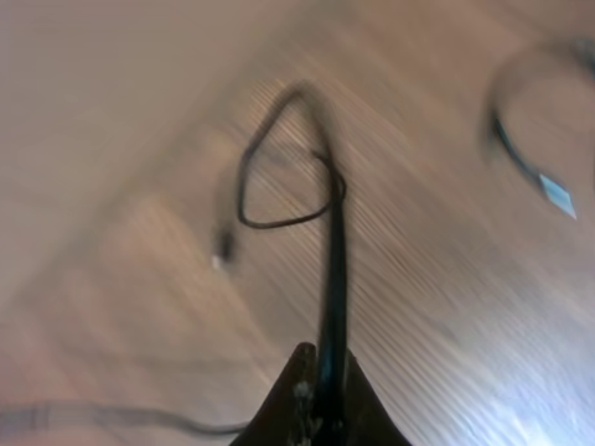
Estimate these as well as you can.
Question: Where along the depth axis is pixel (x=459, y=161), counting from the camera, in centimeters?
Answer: 36.2 centimeters

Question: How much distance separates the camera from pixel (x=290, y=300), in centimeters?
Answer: 37.6 centimeters

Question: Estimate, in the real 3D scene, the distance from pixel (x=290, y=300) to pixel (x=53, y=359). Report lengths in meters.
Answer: 0.264 meters

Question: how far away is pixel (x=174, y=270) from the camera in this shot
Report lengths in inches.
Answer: 16.6 inches

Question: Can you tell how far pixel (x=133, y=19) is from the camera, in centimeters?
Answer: 34.2 centimeters

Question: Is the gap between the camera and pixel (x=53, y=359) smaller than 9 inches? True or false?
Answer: false

